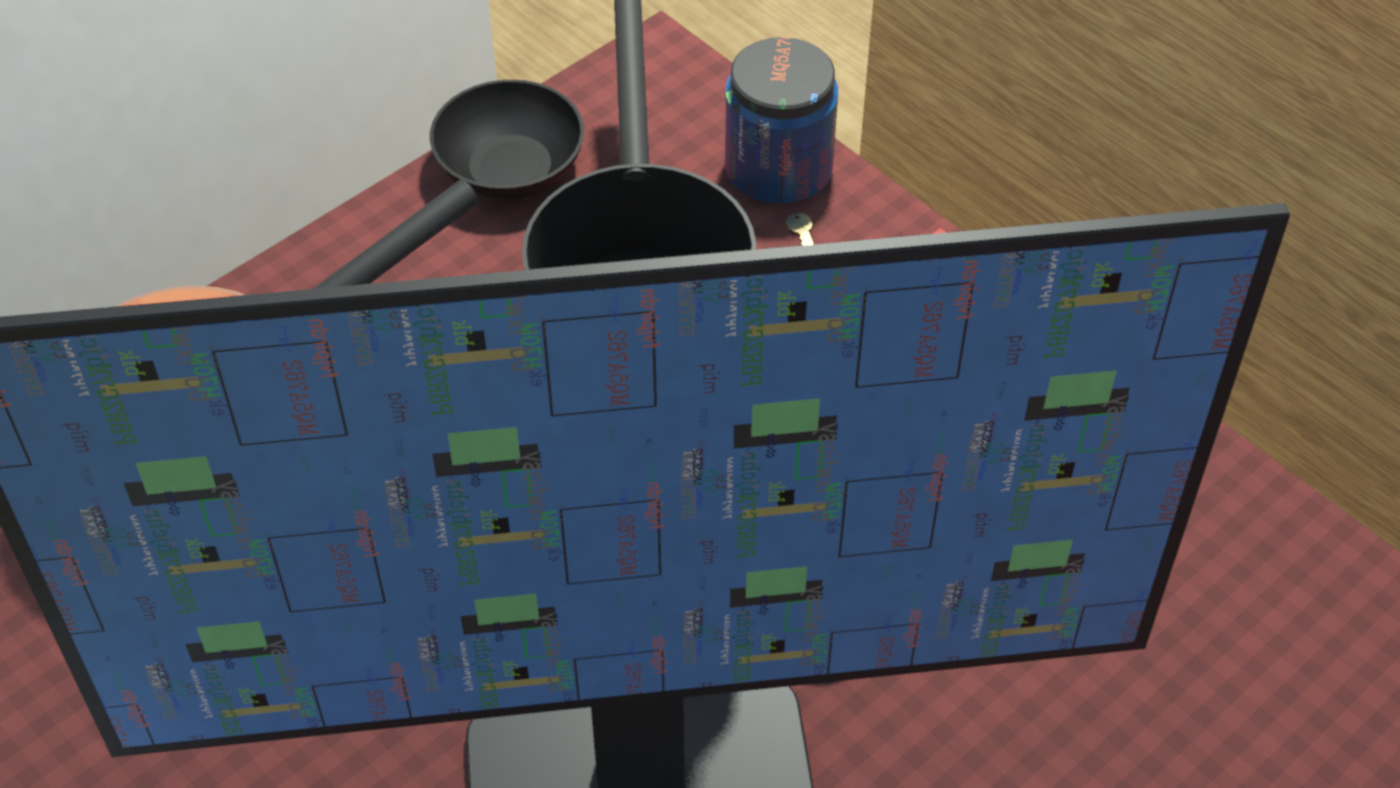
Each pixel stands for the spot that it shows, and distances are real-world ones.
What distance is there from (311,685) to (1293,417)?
1098 mm

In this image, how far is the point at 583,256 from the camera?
1.565m

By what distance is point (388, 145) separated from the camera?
6.742ft

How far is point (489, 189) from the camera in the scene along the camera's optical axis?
1.579 m

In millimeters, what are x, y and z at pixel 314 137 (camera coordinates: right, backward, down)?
(-378, -1970, -251)

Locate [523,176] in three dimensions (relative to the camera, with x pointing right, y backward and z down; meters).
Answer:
(-0.143, -1.632, -0.177)

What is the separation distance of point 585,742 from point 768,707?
0.122 m

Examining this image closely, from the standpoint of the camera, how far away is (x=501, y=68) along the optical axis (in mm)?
2624

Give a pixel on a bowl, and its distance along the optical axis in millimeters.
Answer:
(507, 137), 1660 millimeters

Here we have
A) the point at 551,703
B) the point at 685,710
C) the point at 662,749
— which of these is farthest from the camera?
the point at 685,710

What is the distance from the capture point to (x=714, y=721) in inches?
51.80

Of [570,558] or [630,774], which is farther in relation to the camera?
[630,774]

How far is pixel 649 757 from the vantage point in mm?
1246

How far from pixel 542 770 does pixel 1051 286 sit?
1.776 ft

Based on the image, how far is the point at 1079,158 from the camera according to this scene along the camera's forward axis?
75.33 inches

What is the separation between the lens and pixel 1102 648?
118.8 cm

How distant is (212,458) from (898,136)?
4.230ft

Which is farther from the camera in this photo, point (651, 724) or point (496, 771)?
point (496, 771)
